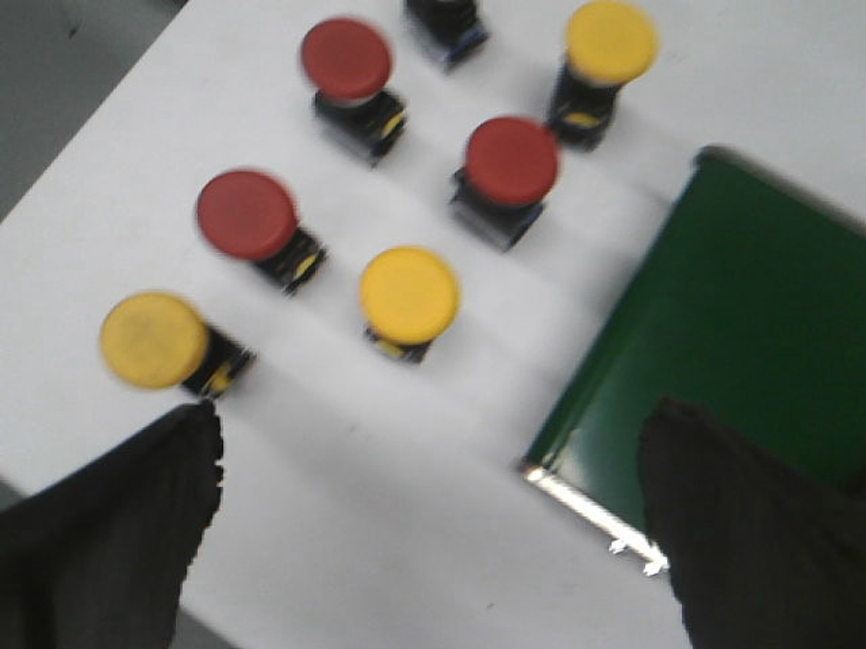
Along the viewing direction, how far away is the red button near x=512, y=154 (inches)?
Answer: 10
Does a 3 inches opening suffice to grasp the red button near x=512, y=154 across its width? Write 1 for yes and 0 for no.
Answer: 1
How far back from the lens is the yellow button near x=154, y=337 (inches)?
Answer: 10
